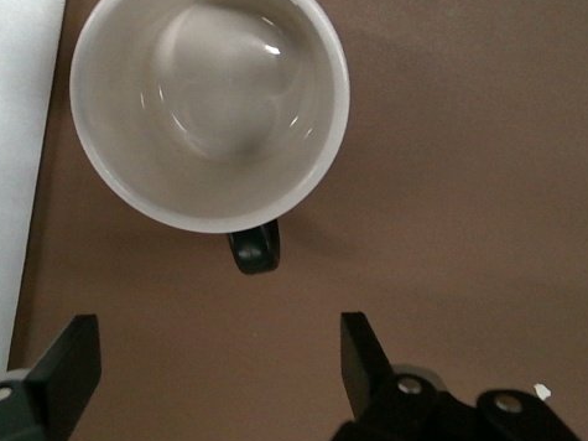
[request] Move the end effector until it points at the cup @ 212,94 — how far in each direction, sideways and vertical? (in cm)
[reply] left 0.8, then up 7.9
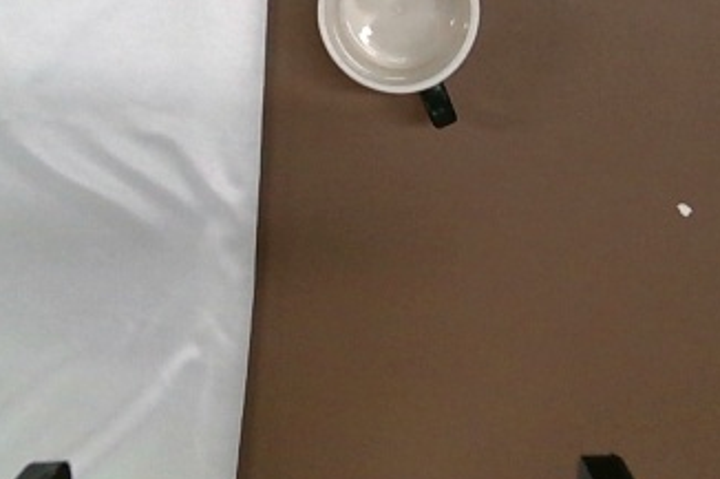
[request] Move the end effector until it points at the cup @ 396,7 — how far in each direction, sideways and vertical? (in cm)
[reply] right 2.3, then up 11.4
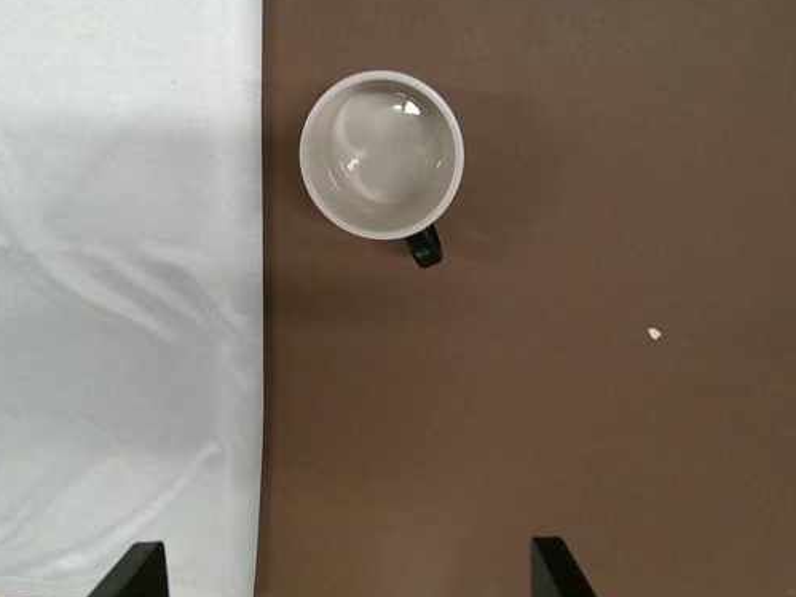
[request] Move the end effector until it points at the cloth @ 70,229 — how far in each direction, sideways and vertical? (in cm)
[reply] left 23.1, then up 9.6
